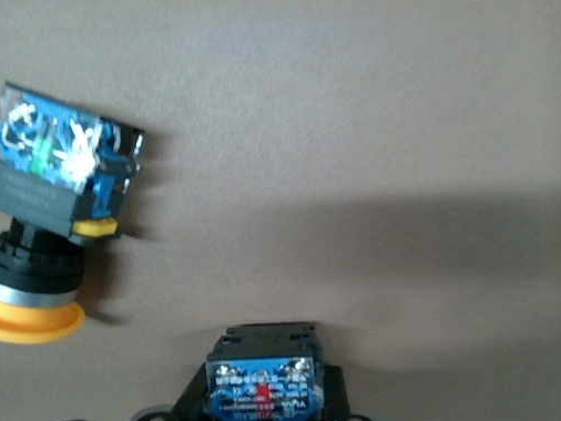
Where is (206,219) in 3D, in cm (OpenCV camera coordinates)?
(-2.7, 0.4, 16.0)

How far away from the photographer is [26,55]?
0.16 meters

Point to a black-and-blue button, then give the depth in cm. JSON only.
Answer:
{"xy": [263, 392], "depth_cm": 13.2}

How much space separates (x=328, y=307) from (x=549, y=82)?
105 millimetres

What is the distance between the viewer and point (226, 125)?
155mm

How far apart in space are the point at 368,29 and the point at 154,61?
0.07 meters

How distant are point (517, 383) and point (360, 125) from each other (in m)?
0.11

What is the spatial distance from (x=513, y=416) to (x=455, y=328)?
4.0 cm

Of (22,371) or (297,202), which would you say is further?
(22,371)

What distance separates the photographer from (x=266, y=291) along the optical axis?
159mm

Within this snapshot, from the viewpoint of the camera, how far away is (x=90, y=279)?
0.558 ft

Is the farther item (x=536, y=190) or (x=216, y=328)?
(x=216, y=328)

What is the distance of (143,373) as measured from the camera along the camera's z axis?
0.560ft

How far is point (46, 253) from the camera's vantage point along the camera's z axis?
0.14 m

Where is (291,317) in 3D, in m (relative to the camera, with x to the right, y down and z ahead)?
(0.004, 0.040, 0.158)

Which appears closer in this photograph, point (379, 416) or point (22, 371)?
point (379, 416)

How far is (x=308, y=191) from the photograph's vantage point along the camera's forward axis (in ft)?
0.50

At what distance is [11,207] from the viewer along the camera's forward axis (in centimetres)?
13.8
